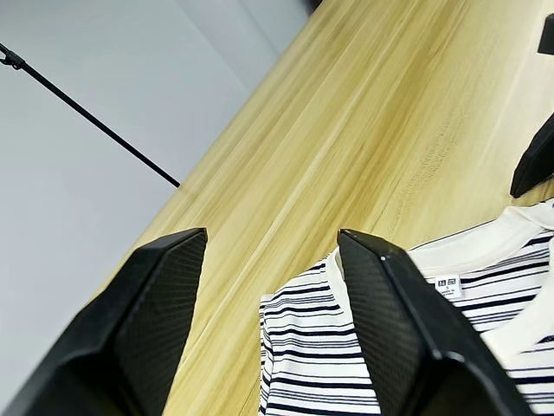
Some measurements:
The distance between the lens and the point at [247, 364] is 27.6cm.
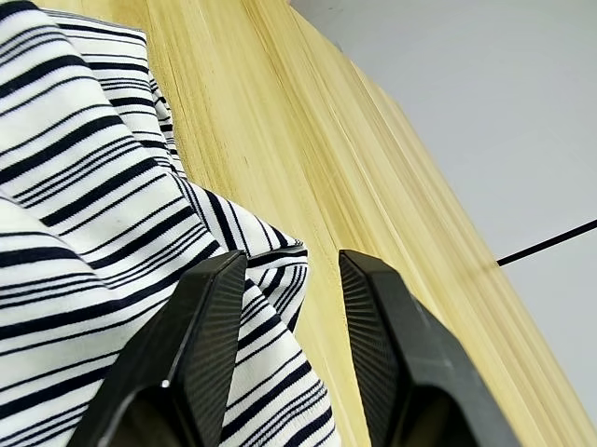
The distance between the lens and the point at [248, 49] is 31.8cm.
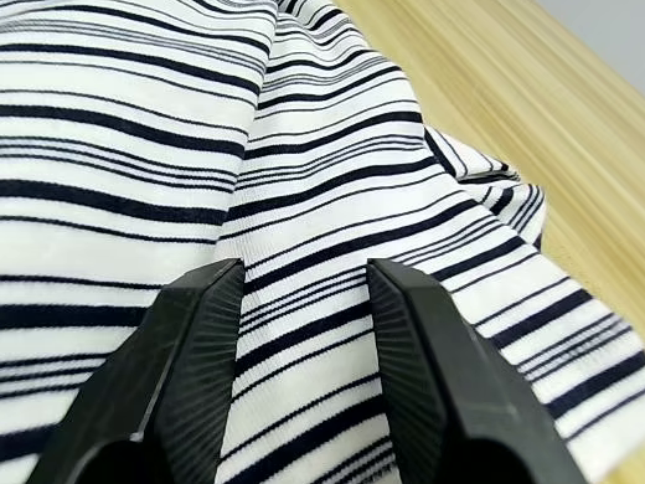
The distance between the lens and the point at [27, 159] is 8.6cm.
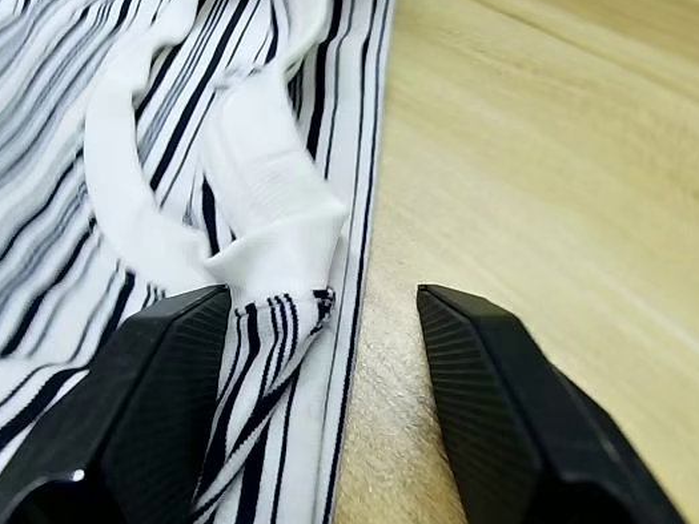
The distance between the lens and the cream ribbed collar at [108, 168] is 12.1cm.
